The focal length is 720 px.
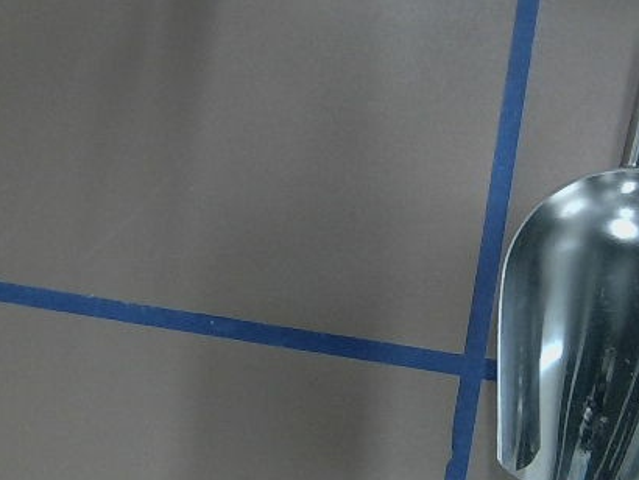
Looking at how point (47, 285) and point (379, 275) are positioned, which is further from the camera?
point (47, 285)

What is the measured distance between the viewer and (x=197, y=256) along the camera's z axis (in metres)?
0.357

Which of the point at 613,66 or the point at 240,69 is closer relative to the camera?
the point at 613,66

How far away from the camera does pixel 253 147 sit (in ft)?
1.170

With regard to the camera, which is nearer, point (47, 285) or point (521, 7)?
point (521, 7)

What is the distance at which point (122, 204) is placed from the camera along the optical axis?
36.5 cm

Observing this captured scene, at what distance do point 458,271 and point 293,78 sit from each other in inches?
4.86

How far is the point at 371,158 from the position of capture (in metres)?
0.347

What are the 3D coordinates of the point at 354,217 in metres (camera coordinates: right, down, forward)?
(0.017, -0.011, 0.347)

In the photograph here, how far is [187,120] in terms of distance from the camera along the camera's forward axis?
0.363 metres

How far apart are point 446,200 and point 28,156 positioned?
20.9 cm

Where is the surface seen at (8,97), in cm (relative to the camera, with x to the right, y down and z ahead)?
(-15.6, -7.2, 37.8)

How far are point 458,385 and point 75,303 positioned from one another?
0.192 meters

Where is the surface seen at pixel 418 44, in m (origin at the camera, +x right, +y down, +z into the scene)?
(0.048, -0.094, 0.348)

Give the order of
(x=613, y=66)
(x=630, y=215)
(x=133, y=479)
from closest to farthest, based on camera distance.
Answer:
(x=630, y=215), (x=613, y=66), (x=133, y=479)

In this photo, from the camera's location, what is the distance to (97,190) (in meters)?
0.367

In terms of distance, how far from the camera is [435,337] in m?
0.337

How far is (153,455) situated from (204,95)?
17.8 centimetres

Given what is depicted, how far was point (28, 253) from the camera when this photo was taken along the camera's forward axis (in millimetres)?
370

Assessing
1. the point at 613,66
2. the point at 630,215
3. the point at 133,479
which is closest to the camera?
the point at 630,215

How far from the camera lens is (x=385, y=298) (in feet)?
1.121

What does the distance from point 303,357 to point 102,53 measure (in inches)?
7.15

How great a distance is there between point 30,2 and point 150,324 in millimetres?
175
